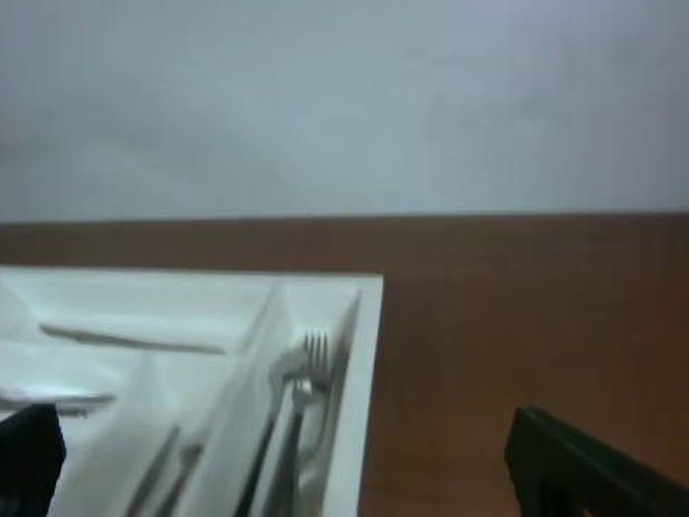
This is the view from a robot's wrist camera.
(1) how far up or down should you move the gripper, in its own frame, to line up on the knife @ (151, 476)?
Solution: Down 0.205 m.
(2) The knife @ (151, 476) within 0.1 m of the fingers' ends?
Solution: No.
